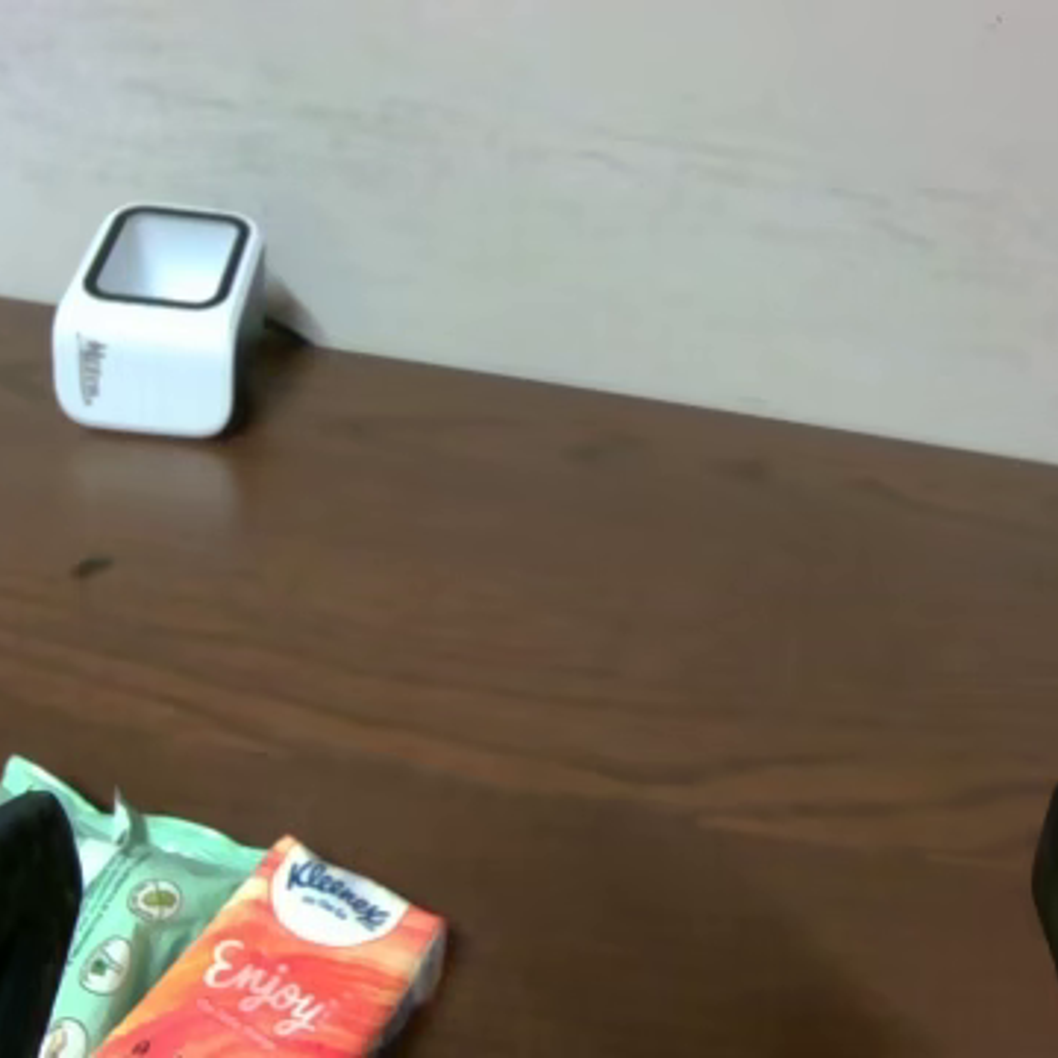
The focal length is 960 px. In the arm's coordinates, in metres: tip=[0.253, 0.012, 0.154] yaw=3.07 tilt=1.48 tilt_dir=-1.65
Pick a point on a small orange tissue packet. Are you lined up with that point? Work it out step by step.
Small orange tissue packet: at (304, 974)
Where the gripper would land if it went straight down: below the image
Error right in the image ≈ -0.042 m
Error up in the image ≈ 0.071 m
Image right, in the arm's axes = (cos(yaw), sin(yaw)) = (cos(3.07), sin(3.07)) = (-0.997, 0.072)
Image up, in the arm's axes = (-sin(yaw), cos(yaw)) = (-0.072, -0.997)
Move = error right × image right + error up × image up = -0.042 × (-0.997, 0.072) + 0.071 × (-0.072, -0.997) = (0.037, -0.074) m
New position = tip + move = (0.253, 0.012) + (0.037, -0.074) = (0.290, -0.062) m
Distance to move = √(0.037² + (-0.074)²) = 0.083 m
Lined up (within 0.02 m)? 0.083 ≥ 0.02, so no
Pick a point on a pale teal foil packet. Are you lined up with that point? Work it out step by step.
Pale teal foil packet: at (160, 868)
Where the gripper would land if it went straight down: below the image
Error right in the image ≈ -0.084 m
Error up in the image ≈ 0.098 m
Image right, in the arm's axes = (cos(yaw), sin(yaw)) = (cos(3.07), sin(3.07)) = (-0.997, 0.072)
Image up, in the arm's axes = (-sin(yaw), cos(yaw)) = (-0.072, -0.997)
Move = error right × image right + error up × image up = -0.084 × (-0.997, 0.072) + 0.098 × (-0.072, -0.997) = (0.077, -0.104) m
New position = tip + move = (0.253, 0.012) + (0.077, -0.104) = (0.330, -0.092) m
Distance to move = √(0.077² + (-0.104)²) = 0.129 m
Lined up (within 0.02 m)? 0.129 ≥ 0.02, so no
